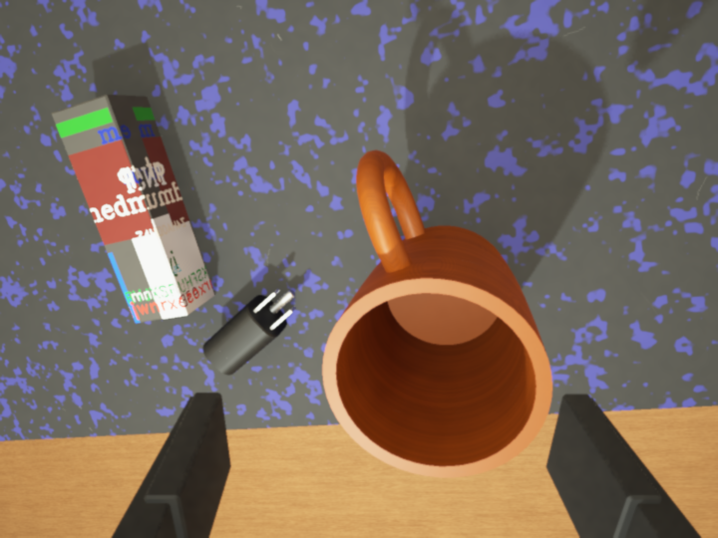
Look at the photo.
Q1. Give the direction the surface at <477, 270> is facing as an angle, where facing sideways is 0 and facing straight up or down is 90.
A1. ~1°

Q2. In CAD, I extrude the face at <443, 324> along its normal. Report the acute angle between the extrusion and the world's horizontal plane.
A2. ~90°

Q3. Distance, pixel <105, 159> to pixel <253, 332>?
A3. ~11.3 cm

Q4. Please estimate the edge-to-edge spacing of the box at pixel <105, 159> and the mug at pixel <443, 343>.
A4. ~9.7 cm

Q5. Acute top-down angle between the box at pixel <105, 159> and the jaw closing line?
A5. ~75°

